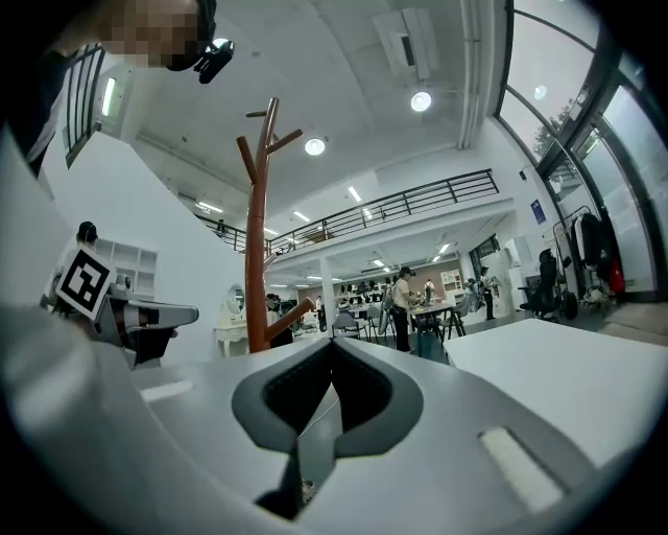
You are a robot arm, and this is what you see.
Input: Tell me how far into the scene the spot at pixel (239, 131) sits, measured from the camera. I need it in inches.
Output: 119.3 in
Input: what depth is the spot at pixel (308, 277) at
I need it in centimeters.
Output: 570.3 cm
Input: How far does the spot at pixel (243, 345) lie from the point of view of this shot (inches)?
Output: 96.7 in
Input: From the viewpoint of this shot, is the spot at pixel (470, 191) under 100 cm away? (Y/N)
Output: N
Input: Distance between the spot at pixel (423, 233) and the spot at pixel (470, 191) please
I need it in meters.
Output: 1.763 m
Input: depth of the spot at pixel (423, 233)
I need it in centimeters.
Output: 349.6 cm
